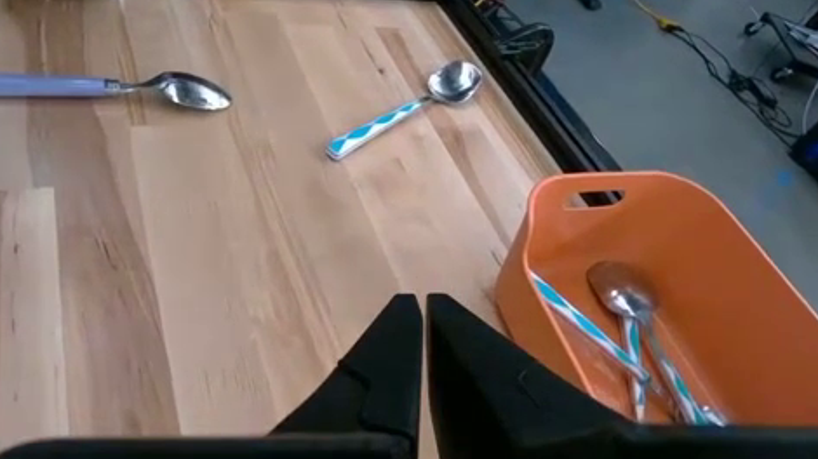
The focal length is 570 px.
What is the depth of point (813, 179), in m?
2.408
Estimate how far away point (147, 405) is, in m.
0.255
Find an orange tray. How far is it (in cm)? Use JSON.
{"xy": [768, 367], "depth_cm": 31.8}
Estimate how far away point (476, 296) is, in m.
0.349
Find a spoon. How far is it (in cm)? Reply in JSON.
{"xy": [455, 80], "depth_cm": 47.5}
